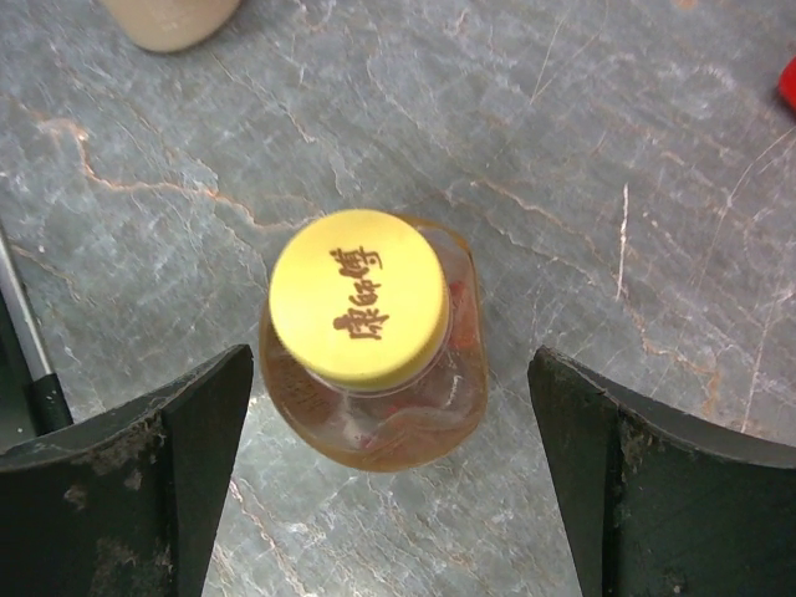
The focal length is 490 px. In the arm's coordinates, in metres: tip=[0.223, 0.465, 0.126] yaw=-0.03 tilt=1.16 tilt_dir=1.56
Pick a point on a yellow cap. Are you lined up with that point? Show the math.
Yellow cap: pixel (357, 299)
Spot straight below the gripper: (388, 357)
Offset right in the picture ≈ -0.001 m
Offset up in the picture ≈ -0.001 m
Picture right, in the arm's axes = (cos(yaw), sin(yaw)) = (cos(-0.03), sin(-0.03)) = (1.000, -0.030)
Picture up, in the arm's axes = (-sin(yaw), cos(yaw)) = (0.030, 1.000)
Move = offset right · picture right + offset up · picture up = -0.001 · (1.000, -0.030) + (-0.001) · (0.030, 1.000) = (-0.001, -0.001) m
Target = tip + move = (0.223, 0.465) + (-0.001, -0.001) = (0.222, 0.464) m
Length of the move = √((-0.001)² + (-0.001)²) = 0.001 m
Lined up (within 0.02 m)? 0.001 < 0.02, so yes
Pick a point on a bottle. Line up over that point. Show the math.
Bottle: pixel (374, 357)
Spot straight below the gripper: (388, 357)
Offset right in the picture ≈ 0.001 m
Offset up in the picture ≈ -0.011 m
Picture right, in the arm's axes = (cos(yaw), sin(yaw)) = (cos(-0.03), sin(-0.03)) = (1.000, -0.030)
Picture up, in the arm's axes = (-sin(yaw), cos(yaw)) = (0.030, 1.000)
Move = offset right · picture right + offset up · picture up = 0.001 · (1.000, -0.030) + (-0.011) · (0.030, 1.000) = (0.001, -0.011) m
Target = tip + move = (0.223, 0.465) + (0.001, -0.011) = (0.224, 0.454) m
Length of the move = √(0.001² + (-0.011)²) = 0.011 m
Lined up before moving (within 0.02 m)? 0.011 < 0.02, so yes
